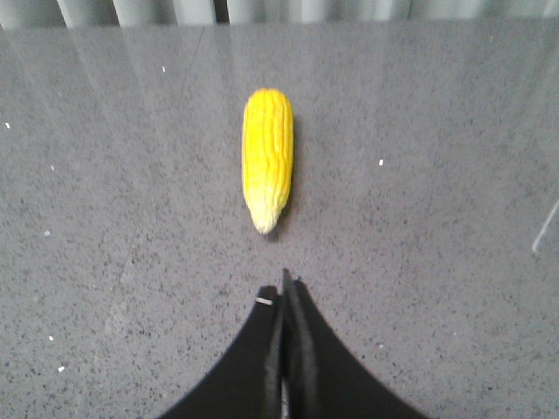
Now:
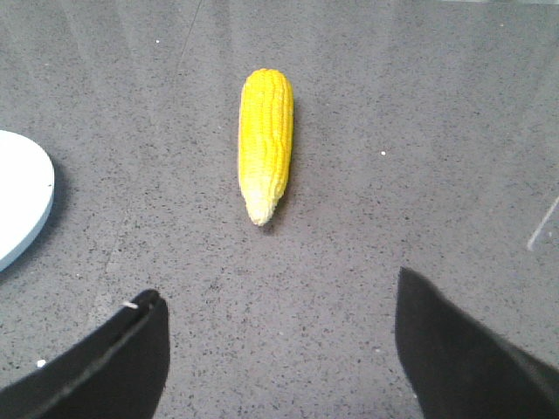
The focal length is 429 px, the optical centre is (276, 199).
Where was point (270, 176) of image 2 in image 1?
[273, 188]
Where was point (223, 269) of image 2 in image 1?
[231, 275]
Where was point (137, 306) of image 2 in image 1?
on the gripper
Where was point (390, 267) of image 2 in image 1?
[391, 268]
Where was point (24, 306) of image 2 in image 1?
[44, 317]
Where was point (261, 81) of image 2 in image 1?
[262, 101]
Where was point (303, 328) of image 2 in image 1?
hidden
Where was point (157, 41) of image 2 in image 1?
[163, 69]
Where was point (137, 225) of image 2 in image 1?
[149, 238]
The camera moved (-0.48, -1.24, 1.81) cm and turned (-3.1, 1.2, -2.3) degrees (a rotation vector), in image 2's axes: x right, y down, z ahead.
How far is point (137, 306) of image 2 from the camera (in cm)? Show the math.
In image 1: it moves with the camera, so can't triangulate
Estimated depth ≈ 10.0 cm
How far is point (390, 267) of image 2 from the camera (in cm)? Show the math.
In image 1: (391, 268)
Lens distortion: small
Corrected for the turn = (391, 268) rotated by (3.1, -1.2, 2.3) degrees = (378, 248)
Parallax in y = 248 - 267 = -19 px
Pixels from centre = 248 - 199 = 49 px
Depth = (focal length · move down - pixels from centre · move ahead) / parallax = (429 · (-1.24) - 49 · 1.81) / (-19) = (-531.96 - 88.69) / (-19) = -620.65 / (-19) = 32.7 cm
